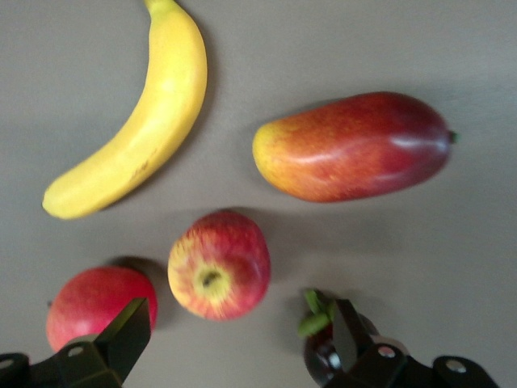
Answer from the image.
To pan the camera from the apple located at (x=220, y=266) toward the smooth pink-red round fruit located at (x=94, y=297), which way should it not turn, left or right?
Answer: right
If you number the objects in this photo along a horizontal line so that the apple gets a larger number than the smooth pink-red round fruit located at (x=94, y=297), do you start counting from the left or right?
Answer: left
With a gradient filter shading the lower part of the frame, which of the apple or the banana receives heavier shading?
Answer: the apple
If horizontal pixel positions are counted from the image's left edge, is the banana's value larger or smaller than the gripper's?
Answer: smaller
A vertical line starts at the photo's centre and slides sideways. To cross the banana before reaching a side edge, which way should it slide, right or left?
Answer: left
